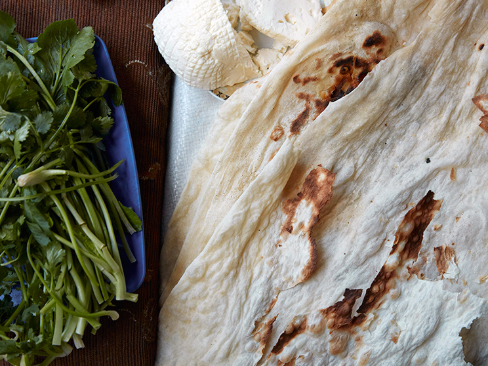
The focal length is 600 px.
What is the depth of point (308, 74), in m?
0.49
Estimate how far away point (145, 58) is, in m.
0.54
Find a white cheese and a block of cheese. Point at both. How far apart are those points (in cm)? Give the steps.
White cheese: pixel (202, 40), depth ≈ 50.5 cm
Block of cheese: pixel (280, 14), depth ≈ 53.7 cm
Difference across the image ≈ 7.1 cm
Depth difference = 53.7 - 50.5 = 3.2 cm
Distance = √(difference across the image² + depth difference²) = √(7.1² + 3.2²) = 7.8 cm
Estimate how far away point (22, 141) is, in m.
0.43
